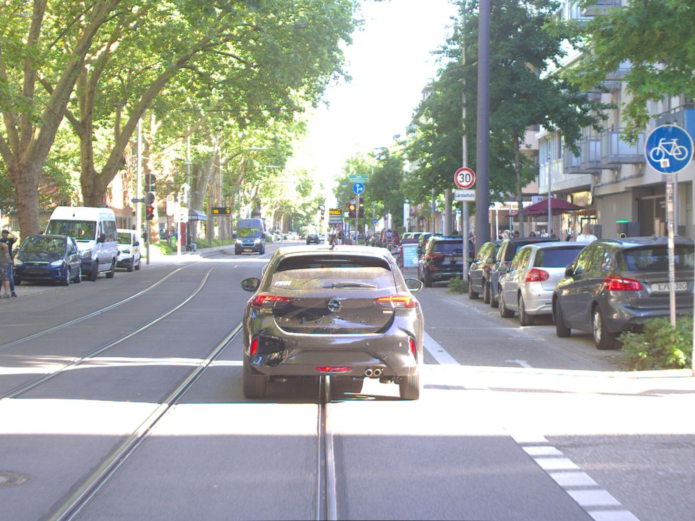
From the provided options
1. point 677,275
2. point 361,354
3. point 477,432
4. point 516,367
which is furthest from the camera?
point 677,275

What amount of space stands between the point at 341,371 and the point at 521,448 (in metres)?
2.45

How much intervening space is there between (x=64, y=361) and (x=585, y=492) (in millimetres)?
10287

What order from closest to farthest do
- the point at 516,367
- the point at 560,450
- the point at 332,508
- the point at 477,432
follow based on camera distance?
the point at 332,508
the point at 560,450
the point at 477,432
the point at 516,367

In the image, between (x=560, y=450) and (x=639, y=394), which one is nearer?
(x=560, y=450)

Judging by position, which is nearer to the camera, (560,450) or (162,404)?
(560,450)

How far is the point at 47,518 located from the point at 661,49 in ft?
42.1

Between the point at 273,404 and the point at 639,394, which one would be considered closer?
the point at 273,404

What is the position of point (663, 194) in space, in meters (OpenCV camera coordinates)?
(10.64, -2.21, 49.95)

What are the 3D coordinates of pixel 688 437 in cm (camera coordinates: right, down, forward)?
(264, 136, 1150)

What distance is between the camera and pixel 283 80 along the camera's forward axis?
66696mm

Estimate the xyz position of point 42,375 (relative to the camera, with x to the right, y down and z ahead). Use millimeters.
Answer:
(-3360, 1257, 16414)

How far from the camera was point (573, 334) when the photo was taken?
77.9ft

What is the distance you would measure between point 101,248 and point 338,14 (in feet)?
58.7

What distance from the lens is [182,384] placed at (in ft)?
51.1

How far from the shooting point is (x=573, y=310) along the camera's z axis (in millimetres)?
23548

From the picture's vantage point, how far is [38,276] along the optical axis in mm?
46704

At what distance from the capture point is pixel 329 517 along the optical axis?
8329mm

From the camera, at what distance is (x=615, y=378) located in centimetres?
1697

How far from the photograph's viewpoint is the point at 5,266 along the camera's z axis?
38.7 metres

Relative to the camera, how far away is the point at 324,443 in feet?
36.6

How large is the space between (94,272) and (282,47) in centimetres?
1885

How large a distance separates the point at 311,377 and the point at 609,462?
3.58 m
